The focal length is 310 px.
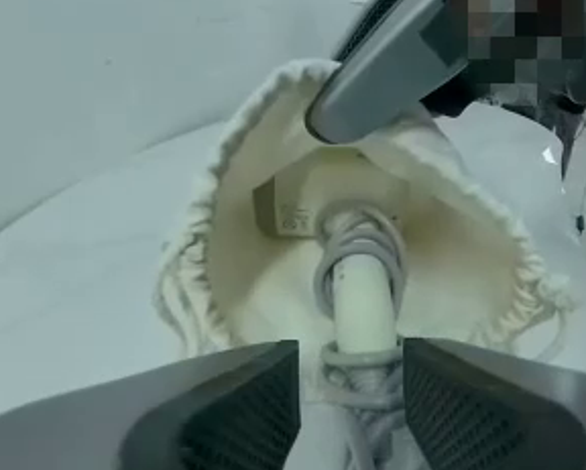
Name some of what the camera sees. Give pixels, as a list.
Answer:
- hair dryer (361, 283)

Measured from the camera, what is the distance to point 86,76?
0.996 ft

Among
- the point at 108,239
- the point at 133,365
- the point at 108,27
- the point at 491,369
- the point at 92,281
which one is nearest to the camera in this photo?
the point at 491,369

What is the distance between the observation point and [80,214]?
0.970ft

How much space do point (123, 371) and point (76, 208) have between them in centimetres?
21.0

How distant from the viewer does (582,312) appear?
176 millimetres

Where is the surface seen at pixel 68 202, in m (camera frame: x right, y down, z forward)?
(-0.249, -0.029, 0.312)

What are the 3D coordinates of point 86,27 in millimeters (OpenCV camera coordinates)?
(-242, -219, 275)

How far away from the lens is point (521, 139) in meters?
0.45

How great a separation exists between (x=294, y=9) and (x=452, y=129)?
0.42 meters

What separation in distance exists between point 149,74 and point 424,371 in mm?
448

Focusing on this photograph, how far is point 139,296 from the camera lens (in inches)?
8.65

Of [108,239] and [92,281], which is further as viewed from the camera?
[108,239]

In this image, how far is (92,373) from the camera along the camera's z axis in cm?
17.3

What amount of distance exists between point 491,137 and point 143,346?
0.57 metres

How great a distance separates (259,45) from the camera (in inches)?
20.52

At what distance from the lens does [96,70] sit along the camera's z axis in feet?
1.02

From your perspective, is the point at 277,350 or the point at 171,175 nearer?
the point at 277,350
